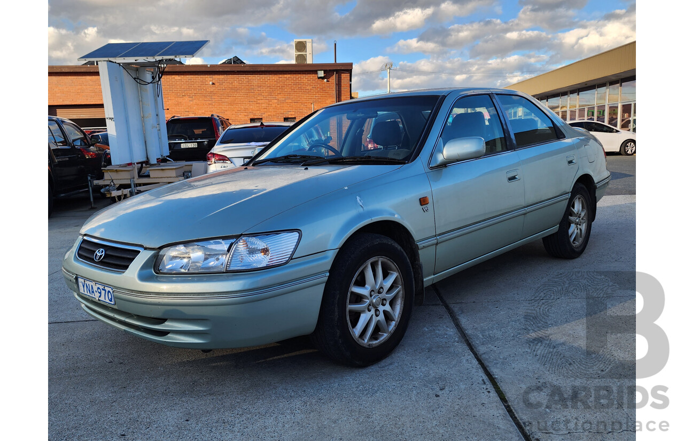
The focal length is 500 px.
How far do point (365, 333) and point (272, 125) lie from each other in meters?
7.25

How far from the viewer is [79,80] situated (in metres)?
22.8

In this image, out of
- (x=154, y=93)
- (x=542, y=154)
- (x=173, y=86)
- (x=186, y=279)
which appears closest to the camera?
(x=186, y=279)

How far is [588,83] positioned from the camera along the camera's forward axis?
27.1 meters

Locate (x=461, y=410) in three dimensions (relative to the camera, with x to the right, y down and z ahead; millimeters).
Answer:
(569, 903, 2396)

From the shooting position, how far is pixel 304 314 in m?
2.53

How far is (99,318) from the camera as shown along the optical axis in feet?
9.30

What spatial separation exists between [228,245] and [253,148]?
5988 millimetres

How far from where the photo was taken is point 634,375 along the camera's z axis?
2664 millimetres

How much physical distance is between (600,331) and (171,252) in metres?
2.64

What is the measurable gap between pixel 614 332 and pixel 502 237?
0.99 meters

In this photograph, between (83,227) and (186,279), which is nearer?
(186,279)

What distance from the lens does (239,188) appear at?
3.01 metres

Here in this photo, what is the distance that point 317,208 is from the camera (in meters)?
2.62

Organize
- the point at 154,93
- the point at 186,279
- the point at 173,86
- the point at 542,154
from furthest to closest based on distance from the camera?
1. the point at 173,86
2. the point at 154,93
3. the point at 542,154
4. the point at 186,279

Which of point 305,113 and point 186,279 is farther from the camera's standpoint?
point 305,113

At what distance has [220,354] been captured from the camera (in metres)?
3.14

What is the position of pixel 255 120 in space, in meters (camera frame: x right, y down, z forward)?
(-3.85, -4.48, 22.44)

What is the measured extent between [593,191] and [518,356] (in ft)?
8.57

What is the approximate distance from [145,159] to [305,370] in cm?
788

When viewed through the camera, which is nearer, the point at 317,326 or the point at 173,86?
the point at 317,326

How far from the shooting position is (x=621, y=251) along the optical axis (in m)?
4.95

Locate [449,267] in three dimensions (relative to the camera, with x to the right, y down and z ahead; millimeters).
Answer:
(733, 320, 3424)
